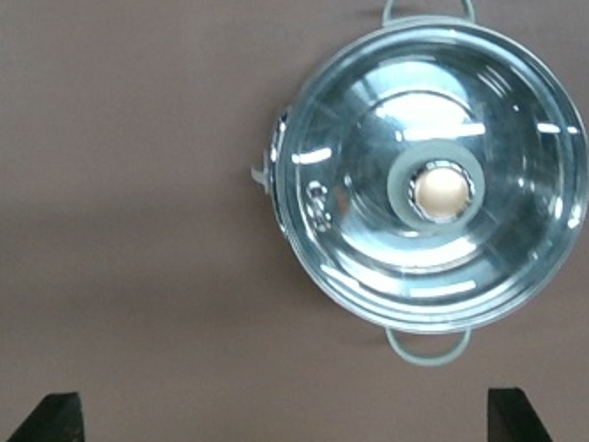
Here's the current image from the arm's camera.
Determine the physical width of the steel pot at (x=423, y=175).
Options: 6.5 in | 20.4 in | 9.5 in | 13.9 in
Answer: 9.5 in
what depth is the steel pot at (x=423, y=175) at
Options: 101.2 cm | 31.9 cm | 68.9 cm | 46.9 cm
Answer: 46.9 cm
